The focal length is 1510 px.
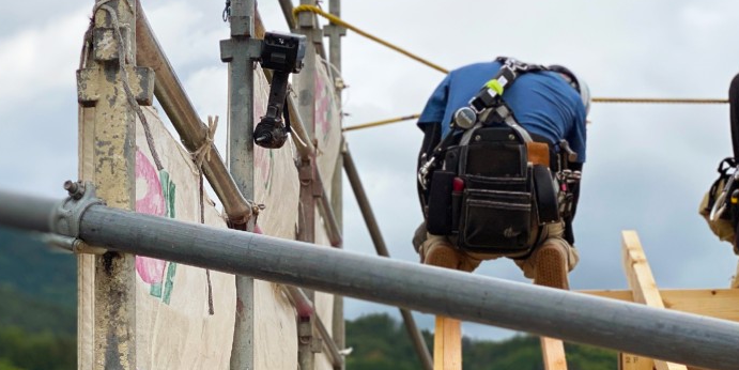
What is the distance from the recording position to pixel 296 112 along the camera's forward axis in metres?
6.99

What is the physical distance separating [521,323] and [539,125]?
466 centimetres

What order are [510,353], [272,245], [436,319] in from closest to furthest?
[272,245] < [436,319] < [510,353]

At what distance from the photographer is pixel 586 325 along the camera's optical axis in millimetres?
2780

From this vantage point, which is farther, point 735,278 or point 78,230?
point 735,278

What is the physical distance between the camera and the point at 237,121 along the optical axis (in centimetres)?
584

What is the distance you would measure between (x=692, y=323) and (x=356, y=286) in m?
0.63

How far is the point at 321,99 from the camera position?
845 centimetres

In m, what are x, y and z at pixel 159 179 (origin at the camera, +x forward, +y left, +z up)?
(4.47, 0.62, 0.02)

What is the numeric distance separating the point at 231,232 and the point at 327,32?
7.50 metres

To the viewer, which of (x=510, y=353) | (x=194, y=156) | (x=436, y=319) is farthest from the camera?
(x=510, y=353)

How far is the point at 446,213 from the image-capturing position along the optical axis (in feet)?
23.6

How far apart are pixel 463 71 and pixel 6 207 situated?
538 centimetres

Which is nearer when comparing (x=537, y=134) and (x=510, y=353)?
(x=537, y=134)

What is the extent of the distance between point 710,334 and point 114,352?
6.06ft

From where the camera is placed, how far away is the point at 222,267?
307 centimetres

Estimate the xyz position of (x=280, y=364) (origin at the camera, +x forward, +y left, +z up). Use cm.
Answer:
(688, 41, -82)

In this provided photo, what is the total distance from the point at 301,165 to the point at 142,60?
3357 millimetres

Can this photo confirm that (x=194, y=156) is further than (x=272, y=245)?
Yes

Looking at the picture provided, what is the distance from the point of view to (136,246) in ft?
10.3

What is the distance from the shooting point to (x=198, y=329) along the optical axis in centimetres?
493

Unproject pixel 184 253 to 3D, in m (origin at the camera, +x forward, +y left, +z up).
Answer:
(3.08, 0.38, -0.14)

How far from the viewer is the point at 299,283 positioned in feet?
9.74
